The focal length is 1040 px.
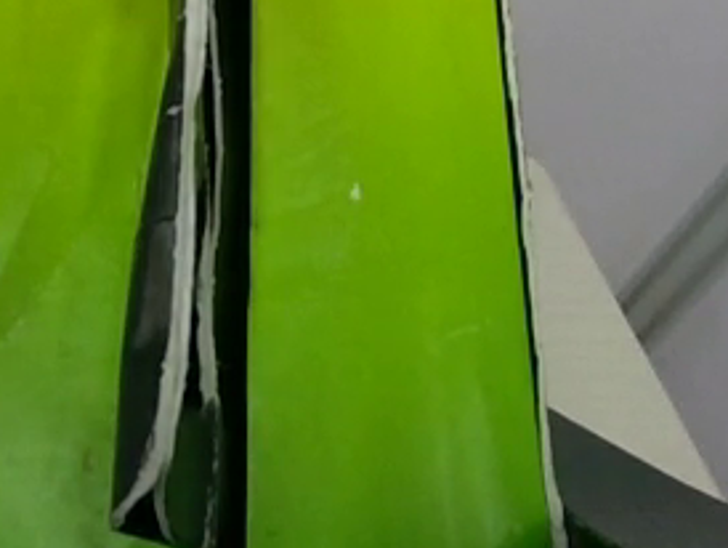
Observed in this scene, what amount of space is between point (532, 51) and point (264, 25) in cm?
52.0

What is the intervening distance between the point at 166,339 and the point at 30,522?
16mm

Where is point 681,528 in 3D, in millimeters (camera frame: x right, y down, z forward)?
(23, 18, 80)

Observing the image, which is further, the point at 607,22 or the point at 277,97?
the point at 607,22

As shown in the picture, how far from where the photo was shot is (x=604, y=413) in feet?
1.485

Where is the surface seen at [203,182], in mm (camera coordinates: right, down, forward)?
(-13, -7, 82)

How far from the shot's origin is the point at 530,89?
0.607 meters

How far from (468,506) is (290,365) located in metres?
0.016

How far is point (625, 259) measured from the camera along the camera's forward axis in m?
0.726

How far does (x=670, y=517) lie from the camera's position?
0.271ft

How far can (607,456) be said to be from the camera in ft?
0.324

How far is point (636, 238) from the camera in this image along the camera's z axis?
2.330 feet

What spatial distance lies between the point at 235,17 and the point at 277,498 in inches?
1.58

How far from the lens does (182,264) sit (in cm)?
7.7

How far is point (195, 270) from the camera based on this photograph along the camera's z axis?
79 millimetres

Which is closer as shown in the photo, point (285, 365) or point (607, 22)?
point (285, 365)

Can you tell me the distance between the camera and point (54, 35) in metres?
0.085

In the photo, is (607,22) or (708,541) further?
(607,22)

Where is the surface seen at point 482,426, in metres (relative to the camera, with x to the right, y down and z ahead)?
(0.009, 0.011, 0.080)

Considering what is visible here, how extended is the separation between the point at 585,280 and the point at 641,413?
72 millimetres

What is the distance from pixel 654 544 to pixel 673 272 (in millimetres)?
664
